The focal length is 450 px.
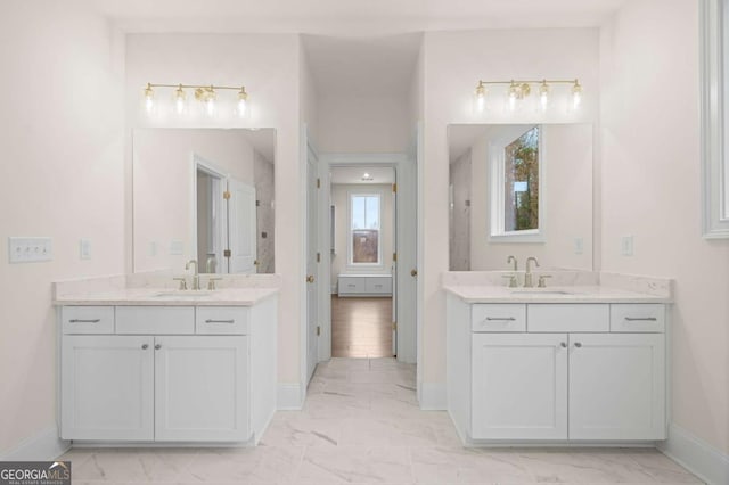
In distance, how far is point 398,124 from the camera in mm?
4402

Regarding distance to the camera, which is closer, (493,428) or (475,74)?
(493,428)

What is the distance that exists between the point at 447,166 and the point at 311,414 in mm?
1962

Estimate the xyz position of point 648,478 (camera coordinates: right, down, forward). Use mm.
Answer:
(1413, 1175, 2240)

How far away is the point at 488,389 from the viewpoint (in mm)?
2461

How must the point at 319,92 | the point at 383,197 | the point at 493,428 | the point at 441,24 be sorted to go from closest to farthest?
the point at 493,428
the point at 441,24
the point at 319,92
the point at 383,197

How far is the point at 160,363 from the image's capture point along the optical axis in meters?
2.44

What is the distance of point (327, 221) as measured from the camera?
441 centimetres

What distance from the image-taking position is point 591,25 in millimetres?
3113

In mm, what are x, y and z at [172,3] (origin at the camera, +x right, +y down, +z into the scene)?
(-1209, -1503, 2838)

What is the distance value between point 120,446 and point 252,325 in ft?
3.35

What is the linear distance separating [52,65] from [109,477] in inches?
85.8

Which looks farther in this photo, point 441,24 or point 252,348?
point 441,24

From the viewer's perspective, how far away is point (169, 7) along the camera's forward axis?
2.87m

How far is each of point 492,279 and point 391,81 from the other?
2.03 metres

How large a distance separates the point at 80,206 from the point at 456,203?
2.39 metres

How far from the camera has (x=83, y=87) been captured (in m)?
2.71

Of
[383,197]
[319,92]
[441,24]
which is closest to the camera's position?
[441,24]

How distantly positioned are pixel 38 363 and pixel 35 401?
0.19 m

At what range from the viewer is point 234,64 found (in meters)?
3.20

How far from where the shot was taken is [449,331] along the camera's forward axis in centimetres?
305

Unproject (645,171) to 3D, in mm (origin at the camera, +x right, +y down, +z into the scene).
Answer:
(1657, -420, 2658)

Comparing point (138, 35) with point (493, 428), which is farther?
point (138, 35)
